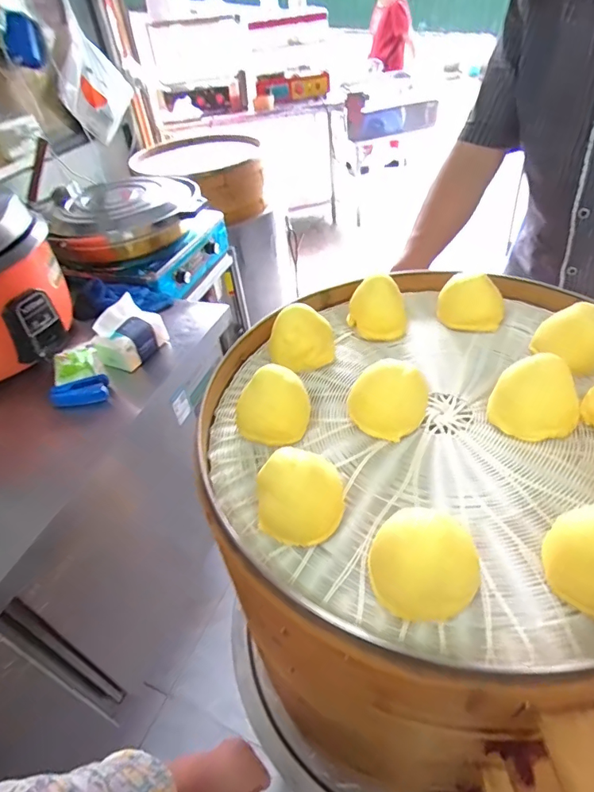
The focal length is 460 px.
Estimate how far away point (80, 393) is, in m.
0.863
